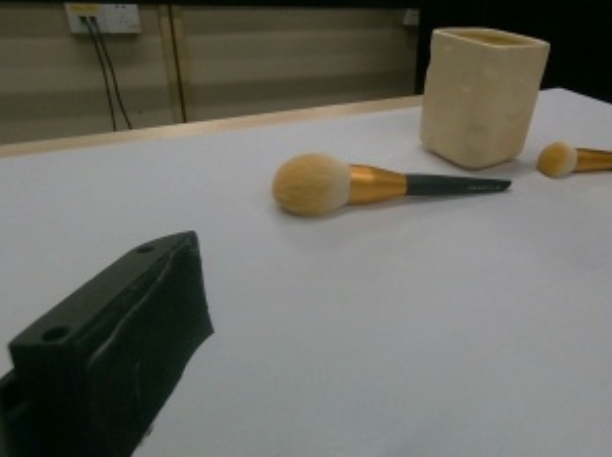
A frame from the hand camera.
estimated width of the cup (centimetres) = 9.6
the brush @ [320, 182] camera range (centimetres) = 30.2
